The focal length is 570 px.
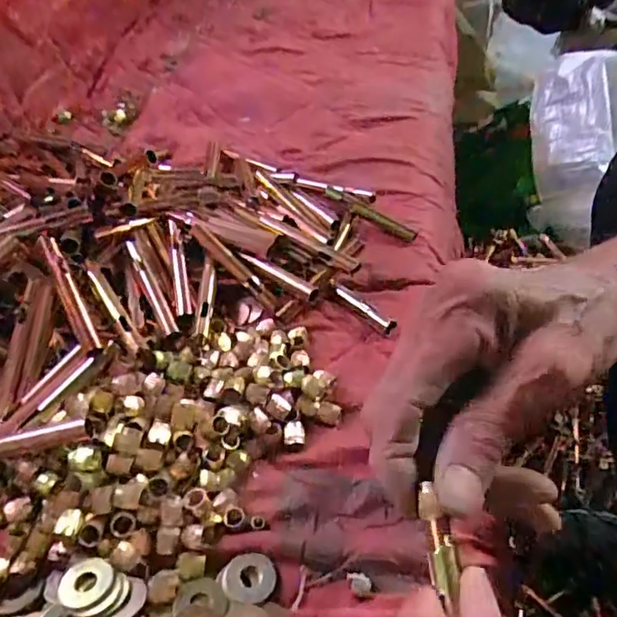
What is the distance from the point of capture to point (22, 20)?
0.732 metres

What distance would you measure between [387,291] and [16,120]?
49.9 cm

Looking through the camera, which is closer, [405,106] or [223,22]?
[405,106]

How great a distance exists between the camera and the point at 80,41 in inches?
29.73

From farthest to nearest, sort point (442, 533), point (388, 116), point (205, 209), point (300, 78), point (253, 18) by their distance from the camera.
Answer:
point (253, 18) > point (300, 78) > point (388, 116) > point (205, 209) > point (442, 533)

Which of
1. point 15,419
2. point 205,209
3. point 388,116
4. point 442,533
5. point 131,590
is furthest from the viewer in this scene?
point 388,116

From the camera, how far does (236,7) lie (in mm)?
779

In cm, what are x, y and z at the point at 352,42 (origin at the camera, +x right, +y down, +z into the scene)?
(5.4, -33.0, 70.6)

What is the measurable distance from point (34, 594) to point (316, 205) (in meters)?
0.318

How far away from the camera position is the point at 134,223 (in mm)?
409

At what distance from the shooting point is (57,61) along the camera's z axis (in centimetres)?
73.0

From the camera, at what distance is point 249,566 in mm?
280

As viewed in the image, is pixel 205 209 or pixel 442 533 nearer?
pixel 442 533

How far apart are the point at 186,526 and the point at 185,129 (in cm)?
42.9

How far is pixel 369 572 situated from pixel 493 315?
0.145m

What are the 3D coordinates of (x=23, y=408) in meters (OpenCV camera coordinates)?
(-0.161, 0.056, 0.322)

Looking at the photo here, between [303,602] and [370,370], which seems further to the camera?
[370,370]

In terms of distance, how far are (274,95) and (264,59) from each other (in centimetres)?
8.8

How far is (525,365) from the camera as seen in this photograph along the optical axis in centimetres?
20.8

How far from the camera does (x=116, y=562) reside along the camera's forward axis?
27.4cm

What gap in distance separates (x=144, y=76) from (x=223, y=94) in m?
0.122

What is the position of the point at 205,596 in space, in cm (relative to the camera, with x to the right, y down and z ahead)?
(-4.8, 13.5, 26.7)

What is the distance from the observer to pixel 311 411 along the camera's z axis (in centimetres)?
33.5
